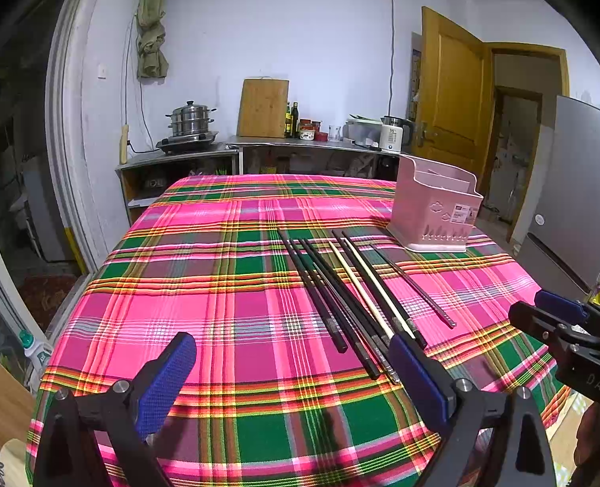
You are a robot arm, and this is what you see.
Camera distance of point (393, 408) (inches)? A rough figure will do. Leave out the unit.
6
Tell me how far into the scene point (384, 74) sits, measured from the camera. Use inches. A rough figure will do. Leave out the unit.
58
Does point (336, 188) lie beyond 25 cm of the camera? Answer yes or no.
yes
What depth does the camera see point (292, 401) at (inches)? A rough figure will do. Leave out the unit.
6
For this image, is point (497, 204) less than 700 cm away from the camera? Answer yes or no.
yes
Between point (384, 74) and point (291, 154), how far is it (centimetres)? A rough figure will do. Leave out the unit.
101
